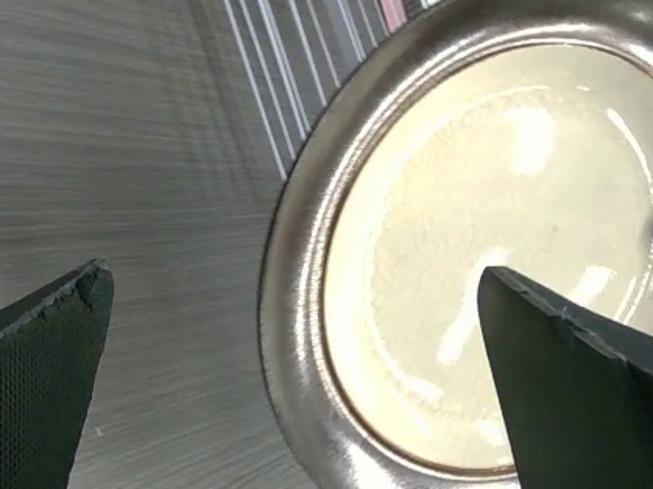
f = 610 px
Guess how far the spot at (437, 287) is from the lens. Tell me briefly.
Somewhere near 22.5 cm.

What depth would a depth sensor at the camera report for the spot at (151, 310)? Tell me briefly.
Roughly 33.3 cm.

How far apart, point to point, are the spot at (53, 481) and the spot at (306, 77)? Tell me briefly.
Looks like 42.9 cm.

